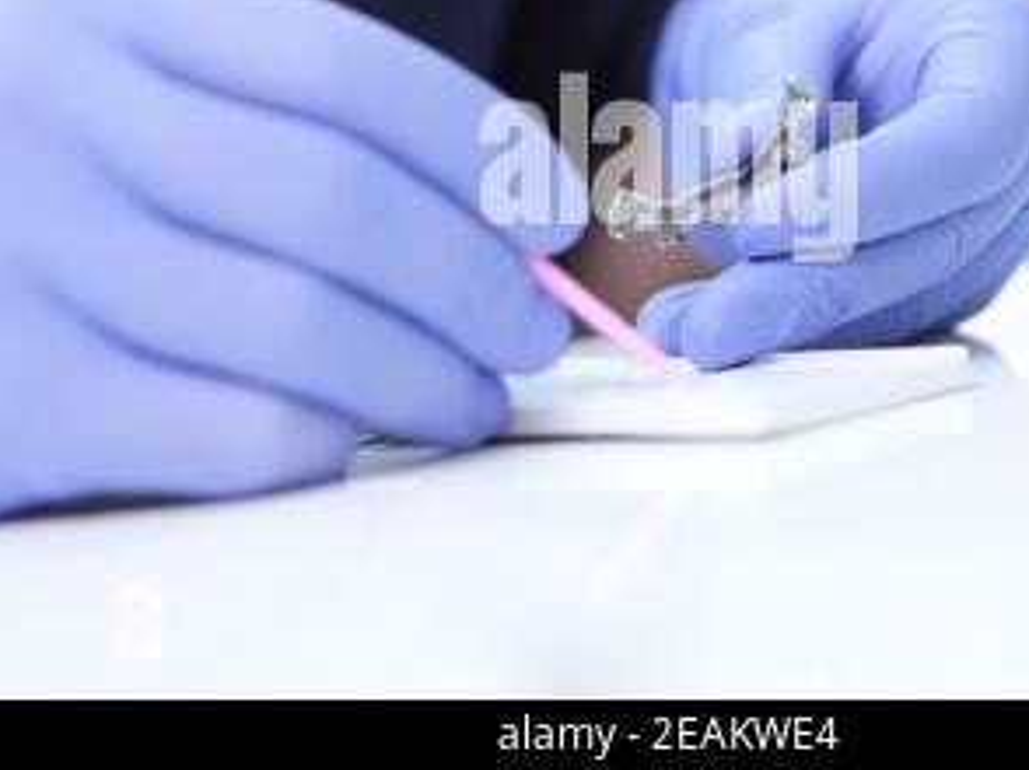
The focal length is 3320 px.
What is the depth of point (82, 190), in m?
0.56
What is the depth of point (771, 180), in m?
0.66
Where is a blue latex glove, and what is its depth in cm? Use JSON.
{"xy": [911, 152], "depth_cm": 68.5}
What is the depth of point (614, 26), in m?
0.90
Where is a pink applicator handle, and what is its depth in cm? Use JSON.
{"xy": [603, 316], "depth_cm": 60.4}
